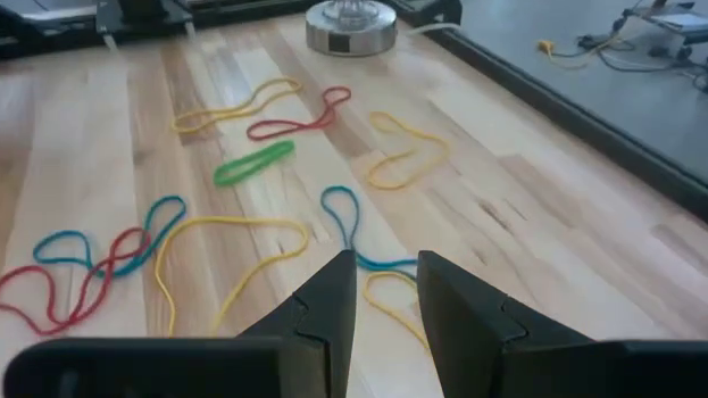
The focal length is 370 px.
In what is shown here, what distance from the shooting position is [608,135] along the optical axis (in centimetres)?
34.1

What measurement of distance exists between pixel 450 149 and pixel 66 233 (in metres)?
0.325

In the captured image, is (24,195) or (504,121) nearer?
(24,195)

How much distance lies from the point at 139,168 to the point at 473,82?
1.219 feet

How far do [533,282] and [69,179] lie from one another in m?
0.382

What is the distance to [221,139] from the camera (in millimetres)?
359

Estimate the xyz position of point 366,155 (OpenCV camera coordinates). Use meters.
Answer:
(0.012, -0.040, 0.344)

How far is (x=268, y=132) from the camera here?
36.7 centimetres

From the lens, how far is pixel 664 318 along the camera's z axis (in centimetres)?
23.0

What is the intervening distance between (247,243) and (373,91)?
24.3 cm

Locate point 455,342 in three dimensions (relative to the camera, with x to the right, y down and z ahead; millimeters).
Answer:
(21, 30, 78)

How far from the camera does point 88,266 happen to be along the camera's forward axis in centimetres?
25.2

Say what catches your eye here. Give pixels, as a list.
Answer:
- blue band (346, 215)

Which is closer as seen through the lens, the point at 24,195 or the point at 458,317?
the point at 458,317

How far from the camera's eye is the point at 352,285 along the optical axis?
0.283ft

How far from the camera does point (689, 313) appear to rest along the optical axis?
0.233 m

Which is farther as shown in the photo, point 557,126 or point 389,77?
point 389,77

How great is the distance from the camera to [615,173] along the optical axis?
1.071 ft
